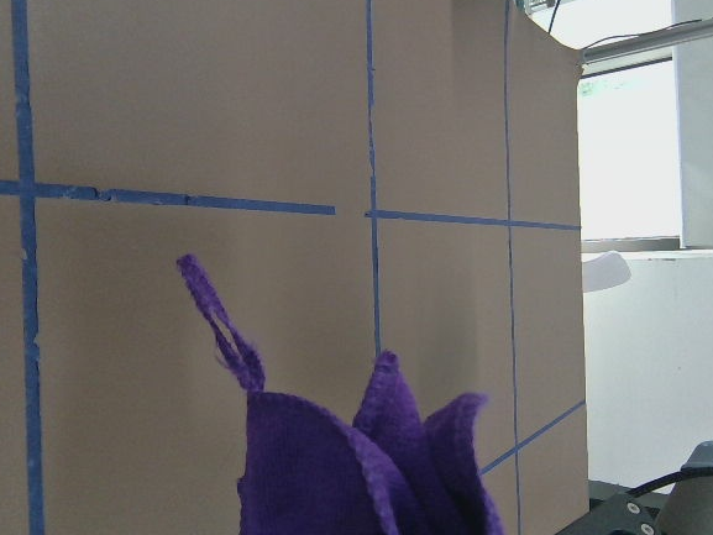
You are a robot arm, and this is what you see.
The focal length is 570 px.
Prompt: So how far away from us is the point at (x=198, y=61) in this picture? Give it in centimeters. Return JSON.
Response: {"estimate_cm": 49.9}

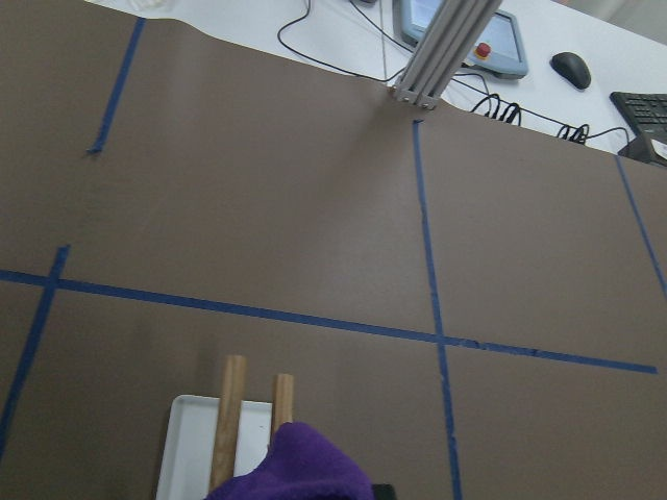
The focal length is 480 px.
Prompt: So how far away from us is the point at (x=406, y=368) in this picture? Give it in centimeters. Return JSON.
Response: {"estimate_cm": 52.2}

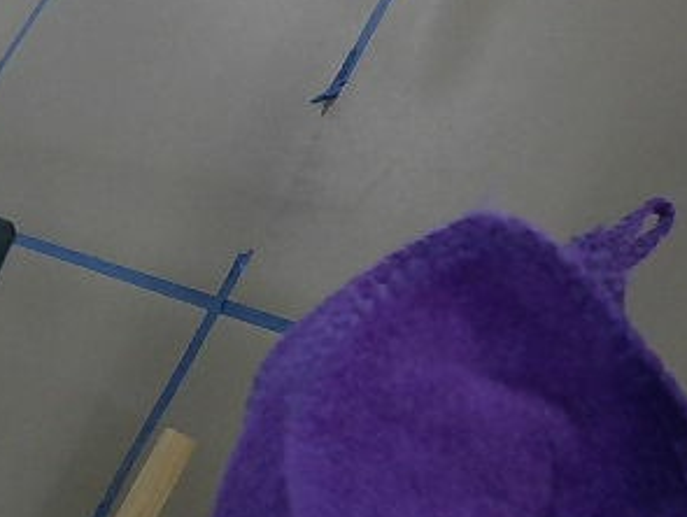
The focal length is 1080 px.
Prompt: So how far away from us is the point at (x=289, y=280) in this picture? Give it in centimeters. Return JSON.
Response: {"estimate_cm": 66.5}

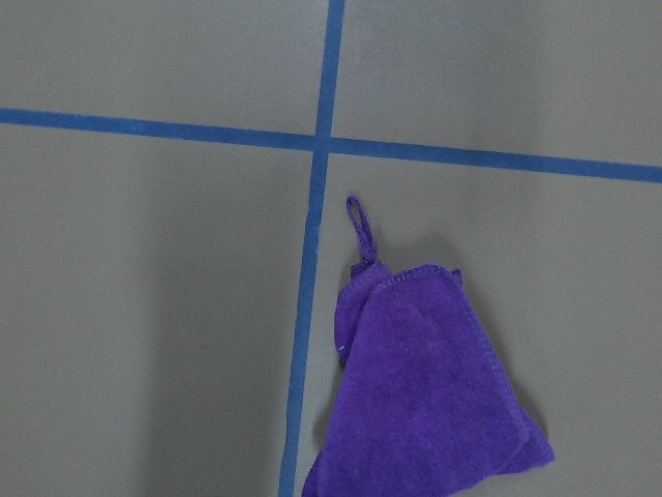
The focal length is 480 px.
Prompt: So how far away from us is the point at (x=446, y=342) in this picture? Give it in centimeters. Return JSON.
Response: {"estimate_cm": 28.6}

